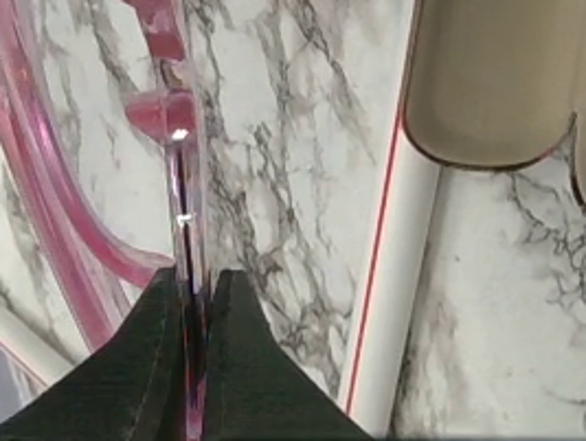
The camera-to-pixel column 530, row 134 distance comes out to 12 inches.
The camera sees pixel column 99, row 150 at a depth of 21 inches.
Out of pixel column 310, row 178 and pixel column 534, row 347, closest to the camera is pixel column 534, row 347.
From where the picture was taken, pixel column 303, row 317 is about 17 inches away.
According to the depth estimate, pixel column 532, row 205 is 13 inches from the camera.
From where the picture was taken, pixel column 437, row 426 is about 16 inches away.
